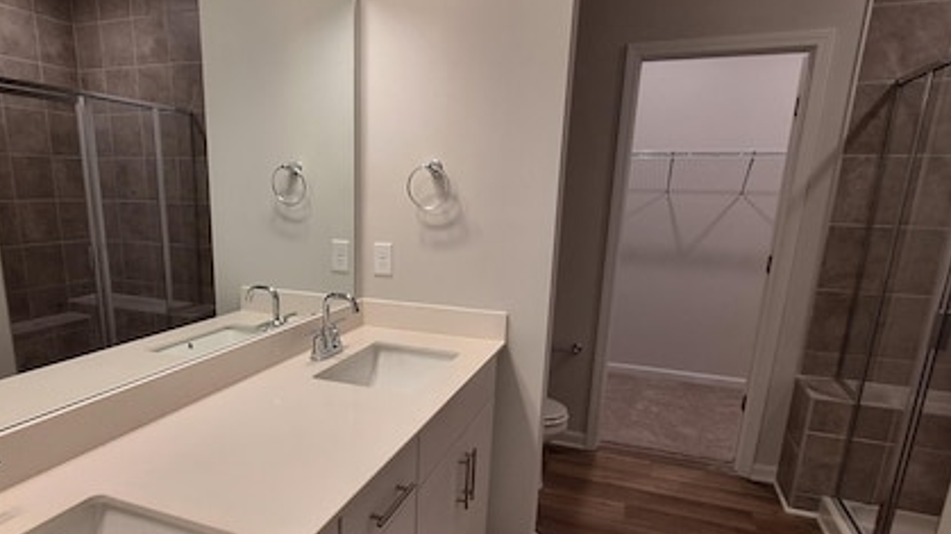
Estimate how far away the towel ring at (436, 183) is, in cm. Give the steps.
Edge pixels: (418, 165), (438, 210)
Actual span ≈ 16.8 cm
Apparent span = sqrt((438 - 418)^2 + (210 - 165)^2) = 49 px
Focal length ≈ 580 px
Depth = focal length * actual span / apparent span = 580 * 16.8 / 49 = 198.9 cm
